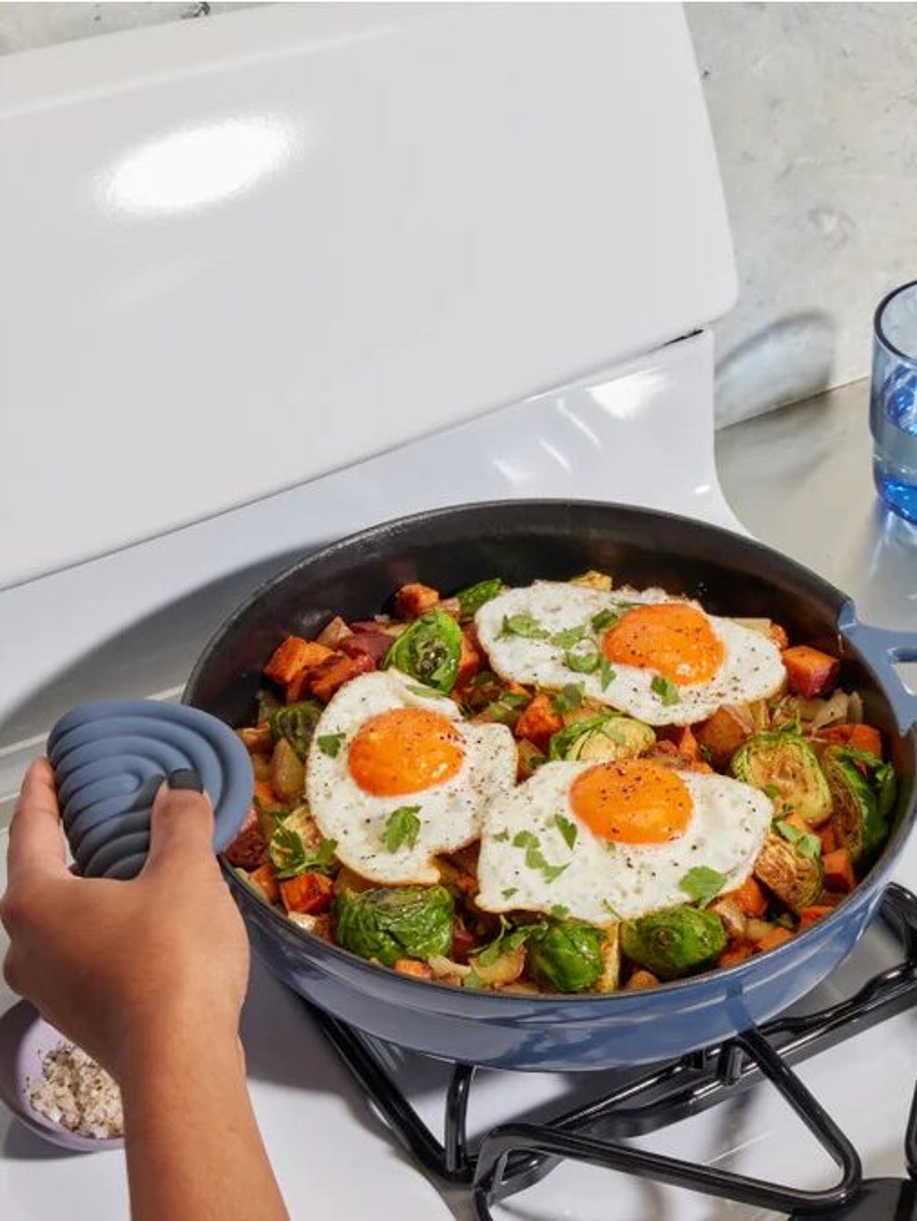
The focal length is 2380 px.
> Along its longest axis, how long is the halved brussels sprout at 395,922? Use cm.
4.0 centimeters.
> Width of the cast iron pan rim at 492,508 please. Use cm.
25.6 centimeters.
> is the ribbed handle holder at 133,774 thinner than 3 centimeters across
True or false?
False.
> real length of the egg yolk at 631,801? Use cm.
4.4 centimeters.
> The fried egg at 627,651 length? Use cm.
12.5 centimeters.
